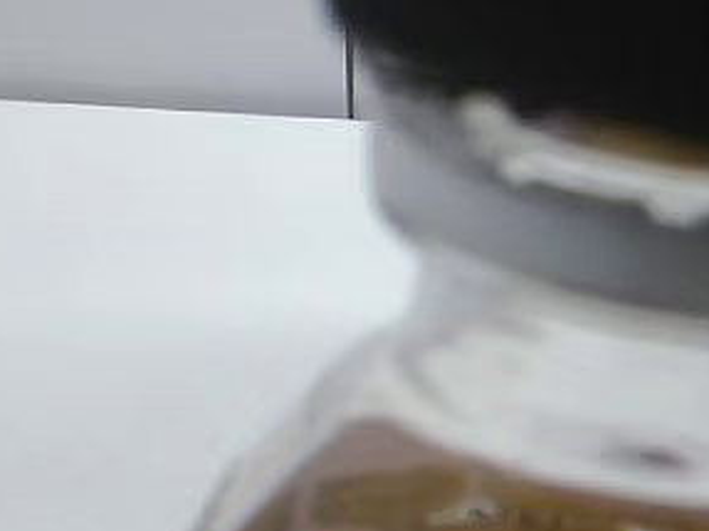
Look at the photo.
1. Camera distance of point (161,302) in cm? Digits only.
48.3
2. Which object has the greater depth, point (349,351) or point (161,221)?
point (161,221)
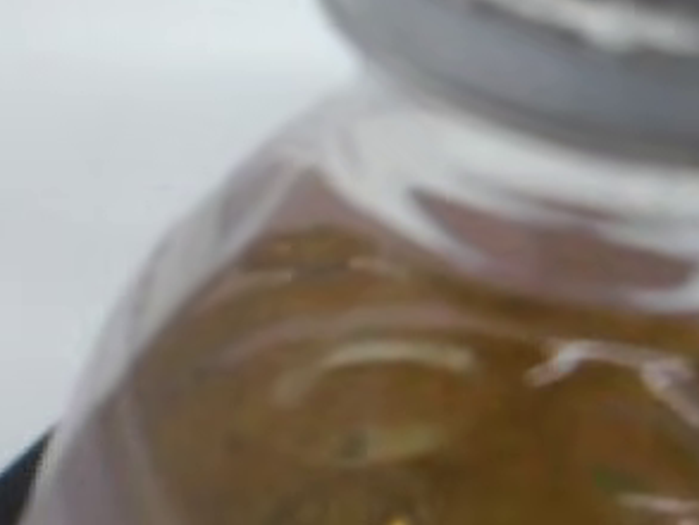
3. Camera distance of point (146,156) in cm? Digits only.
41.4
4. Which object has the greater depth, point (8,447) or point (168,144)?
point (168,144)
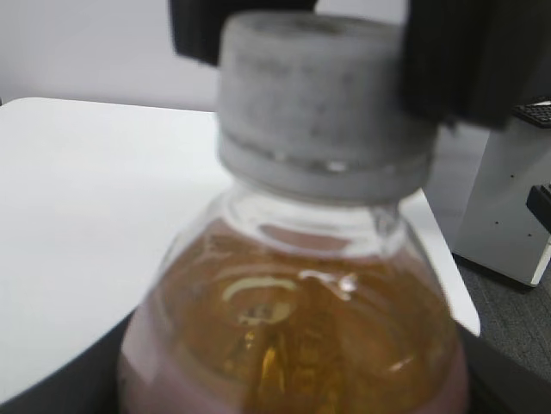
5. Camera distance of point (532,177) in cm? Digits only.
111.1
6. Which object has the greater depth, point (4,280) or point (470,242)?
point (470,242)
